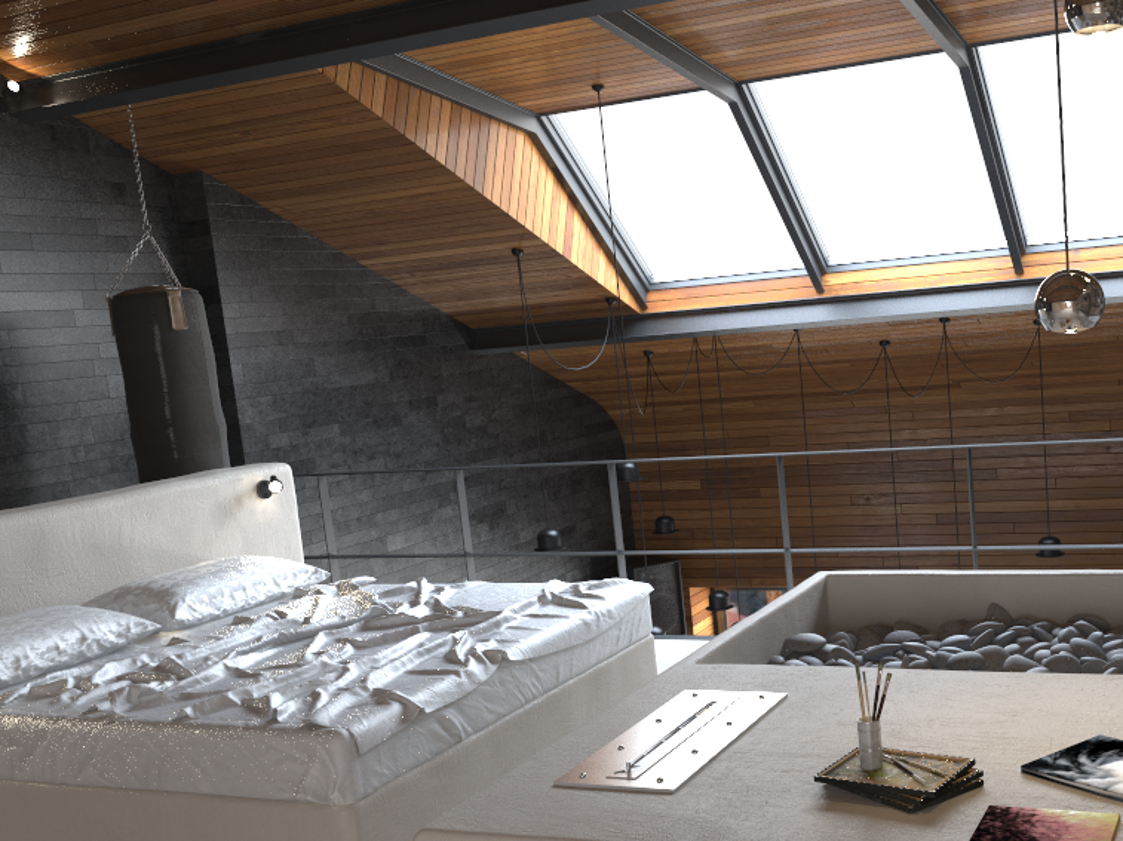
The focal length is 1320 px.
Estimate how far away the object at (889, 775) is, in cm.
275.9
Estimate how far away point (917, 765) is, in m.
2.75
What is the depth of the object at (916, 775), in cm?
276.4
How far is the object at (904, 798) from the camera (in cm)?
276.5
